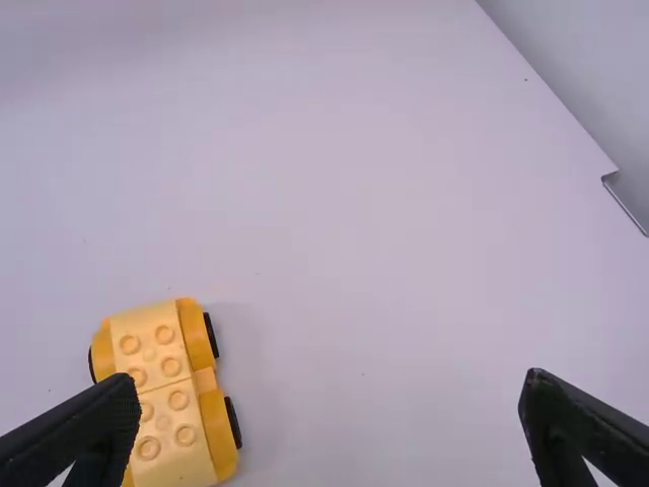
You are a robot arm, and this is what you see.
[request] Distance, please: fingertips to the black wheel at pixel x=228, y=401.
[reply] I'd put it at 5.1 in.
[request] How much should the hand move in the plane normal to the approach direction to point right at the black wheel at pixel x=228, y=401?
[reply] It's 2.0 in to the left and 3.5 in down in the gripper's frame.
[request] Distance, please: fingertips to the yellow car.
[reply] I'd put it at 4.6 in.
